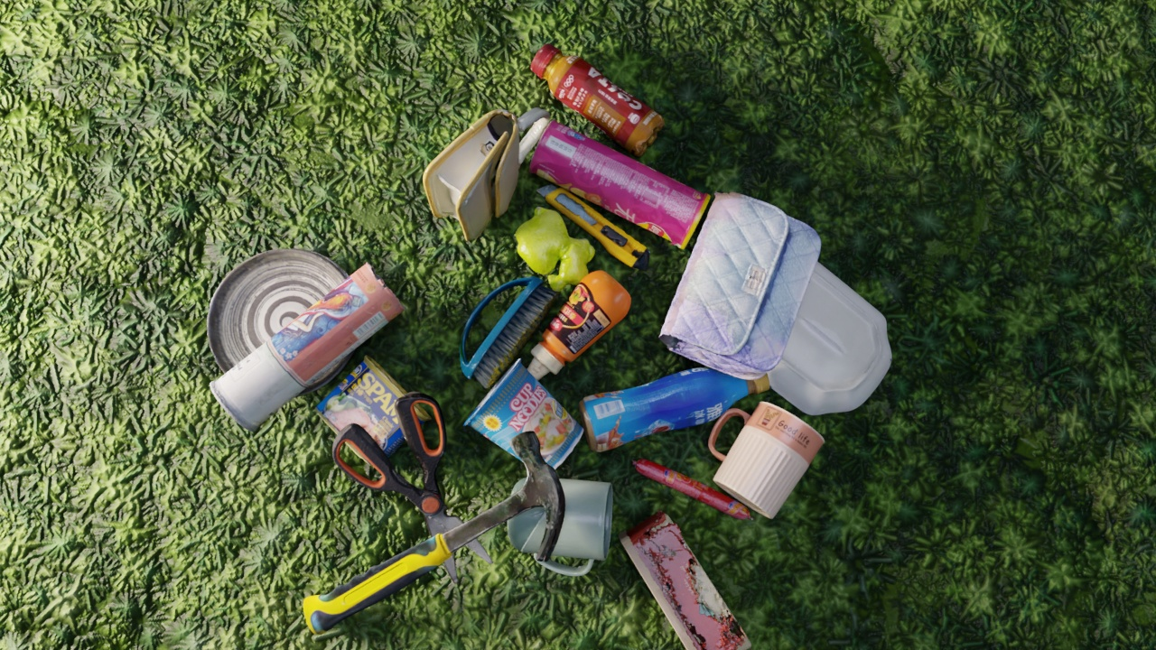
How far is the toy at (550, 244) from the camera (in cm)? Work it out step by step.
Edge pixels: (523, 222), (582, 278)
Real size across the view ≈ 9.7 cm
Size in pixels = sqrt((582 - 523)^2 + (278 - 222)^2) = 81 px
Focal length ≈ 830 px
Distance = focal length * real size / size in pixels = 830 * 9.7 / 81 = 99.4 cm
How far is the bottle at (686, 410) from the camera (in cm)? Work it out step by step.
Edge pixels: (583, 426), (768, 378)
Real size across the view ≈ 21.9 cm
Size in pixels = sqrt((768 - 583)^2 + (426 - 378)^2) = 191 px
Distance = focal length * real size / size in pixels = 830 * 21.9 / 191 = 95.2 cm
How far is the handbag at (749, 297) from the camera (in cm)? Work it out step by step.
Edge pixels: (775, 206), (710, 368)
Real size across the view ≈ 19.6 cm
Size in pixels = sqrt((775 - 710)^2 + (368 - 206)^2) = 175 px
Distance = focal length * real size / size in pixels = 830 * 19.6 / 175 = 93.0 cm
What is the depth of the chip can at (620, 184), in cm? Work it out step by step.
Edge pixels: (538, 143), (698, 222)
Real size across the view ≈ 21.4 cm
Size in pixels = sqrt((698 - 538)^2 + (222 - 143)^2) = 178 px
Distance = focal length * real size / size in pixels = 830 * 21.4 / 178 = 99.8 cm
